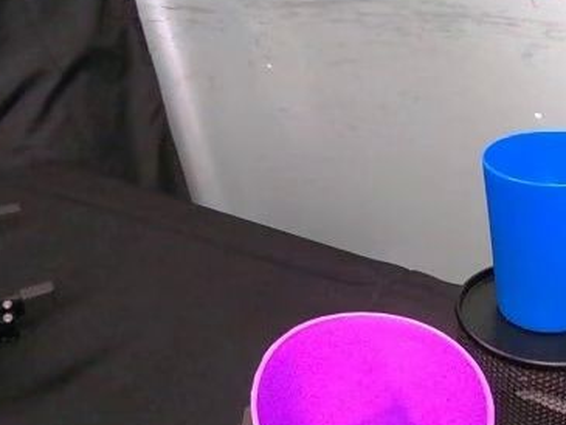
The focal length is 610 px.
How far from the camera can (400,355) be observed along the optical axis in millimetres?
156

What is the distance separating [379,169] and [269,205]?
25.5cm

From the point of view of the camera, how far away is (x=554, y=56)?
643 mm

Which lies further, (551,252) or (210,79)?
(210,79)

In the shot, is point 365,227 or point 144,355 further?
point 365,227

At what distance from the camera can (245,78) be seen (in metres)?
0.961

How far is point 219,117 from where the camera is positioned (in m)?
1.043

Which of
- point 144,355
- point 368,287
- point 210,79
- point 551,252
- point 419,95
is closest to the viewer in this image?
point 551,252

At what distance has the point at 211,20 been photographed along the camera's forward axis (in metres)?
0.958

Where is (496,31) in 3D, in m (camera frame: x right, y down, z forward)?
(0.240, -0.202, 0.672)

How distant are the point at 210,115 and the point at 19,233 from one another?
0.458 meters

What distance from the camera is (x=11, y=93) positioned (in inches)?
31.80

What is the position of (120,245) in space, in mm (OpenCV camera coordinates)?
(-160, 33, 614)

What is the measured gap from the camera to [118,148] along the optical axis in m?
0.929

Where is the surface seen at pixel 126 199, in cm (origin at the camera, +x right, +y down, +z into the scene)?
(-17.7, -1.5, 70.9)

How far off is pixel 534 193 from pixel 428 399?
0.411ft

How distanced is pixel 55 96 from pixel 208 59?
0.258 metres

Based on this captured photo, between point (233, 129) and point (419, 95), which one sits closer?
point (419, 95)

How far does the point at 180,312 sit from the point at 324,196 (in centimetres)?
49.6

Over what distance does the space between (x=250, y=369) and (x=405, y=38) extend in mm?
492

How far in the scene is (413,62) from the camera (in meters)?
0.759

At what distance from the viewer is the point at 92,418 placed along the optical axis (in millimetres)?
407

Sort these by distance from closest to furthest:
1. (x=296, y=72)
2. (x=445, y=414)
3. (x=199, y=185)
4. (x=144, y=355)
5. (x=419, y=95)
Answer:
(x=445, y=414), (x=144, y=355), (x=419, y=95), (x=296, y=72), (x=199, y=185)
